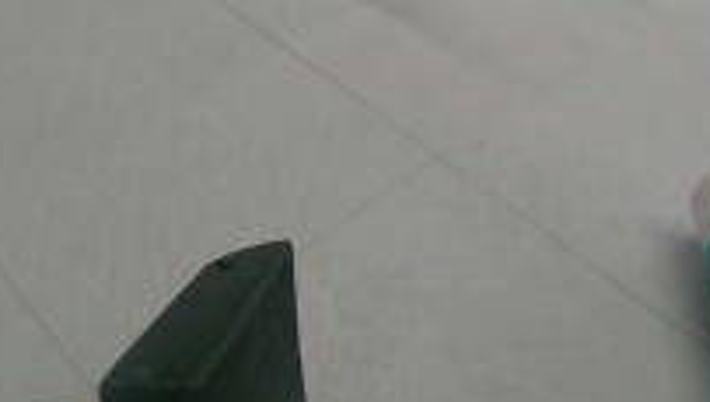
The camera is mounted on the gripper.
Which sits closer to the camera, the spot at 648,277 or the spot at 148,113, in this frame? spot at 648,277
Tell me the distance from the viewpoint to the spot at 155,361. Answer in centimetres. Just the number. 7.4
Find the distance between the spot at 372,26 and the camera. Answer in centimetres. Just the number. 22.8
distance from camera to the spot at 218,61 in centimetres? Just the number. 22.1
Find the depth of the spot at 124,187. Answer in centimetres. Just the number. 19.1
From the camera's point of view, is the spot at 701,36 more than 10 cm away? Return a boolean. True
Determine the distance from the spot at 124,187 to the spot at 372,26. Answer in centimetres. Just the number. 8.5
